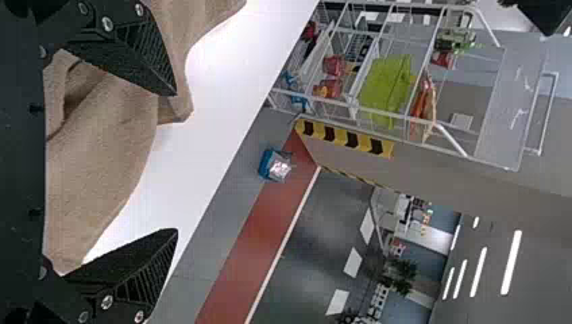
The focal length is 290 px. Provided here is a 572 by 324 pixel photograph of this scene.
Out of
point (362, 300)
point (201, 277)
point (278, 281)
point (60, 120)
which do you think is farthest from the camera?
point (362, 300)

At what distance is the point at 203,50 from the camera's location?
421mm

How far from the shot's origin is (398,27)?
1.861m

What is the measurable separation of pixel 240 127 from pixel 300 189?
7.891 feet

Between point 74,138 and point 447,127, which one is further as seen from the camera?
point 447,127

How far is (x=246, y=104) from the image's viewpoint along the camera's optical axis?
0.537 meters

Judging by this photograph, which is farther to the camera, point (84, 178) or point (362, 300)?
point (362, 300)

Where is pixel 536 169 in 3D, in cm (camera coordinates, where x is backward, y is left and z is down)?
(-172.1, -145.8, 5.1)

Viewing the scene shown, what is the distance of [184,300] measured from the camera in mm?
1822

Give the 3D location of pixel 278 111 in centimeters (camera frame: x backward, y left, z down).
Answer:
(-214.3, 8.6, -36.1)

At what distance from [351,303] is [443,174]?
7583 millimetres

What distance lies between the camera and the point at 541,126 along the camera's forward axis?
1681mm

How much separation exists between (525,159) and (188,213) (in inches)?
80.33

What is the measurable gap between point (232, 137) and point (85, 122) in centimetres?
26.9

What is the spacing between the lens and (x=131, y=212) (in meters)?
0.392

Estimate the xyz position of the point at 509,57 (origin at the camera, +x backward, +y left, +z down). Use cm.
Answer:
(-159.1, -120.0, -56.7)

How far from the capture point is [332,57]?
1.655 metres

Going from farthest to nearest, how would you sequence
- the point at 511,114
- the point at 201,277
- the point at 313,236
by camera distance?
1. the point at 313,236
2. the point at 201,277
3. the point at 511,114

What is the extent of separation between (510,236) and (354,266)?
3.294 m

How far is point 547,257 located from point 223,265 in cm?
441.4

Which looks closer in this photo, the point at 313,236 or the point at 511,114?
the point at 511,114

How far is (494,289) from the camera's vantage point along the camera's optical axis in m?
5.618

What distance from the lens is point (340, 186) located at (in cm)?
417.0
